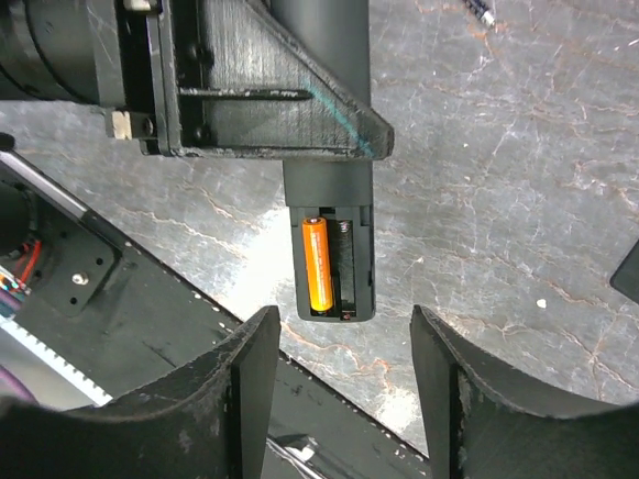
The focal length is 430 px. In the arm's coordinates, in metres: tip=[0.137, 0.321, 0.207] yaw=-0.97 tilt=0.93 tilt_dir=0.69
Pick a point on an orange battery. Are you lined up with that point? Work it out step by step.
Orange battery: pixel (316, 246)
Where the gripper would land if it went straight down: (357, 308)
Offset right in the picture ≈ -0.016 m
Offset up in the picture ≈ 0.028 m
Picture right, in the arm's axes = (cos(yaw), sin(yaw)) = (cos(-0.97), sin(-0.97)) = (0.565, -0.825)
Picture up, in the arm's axes = (-sin(yaw), cos(yaw)) = (0.825, 0.565)
Move = offset right * picture right + offset up * picture up = -0.016 * (0.565, -0.825) + 0.028 * (0.825, 0.565) = (0.014, 0.029) m
Target = tip + move = (0.137, 0.321) + (0.014, 0.029) = (0.151, 0.350) m
Length of the move = sqrt(0.014^2 + 0.029^2) = 0.032 m
Lined up (within 0.02 m)? 0.032 >= 0.02, so no
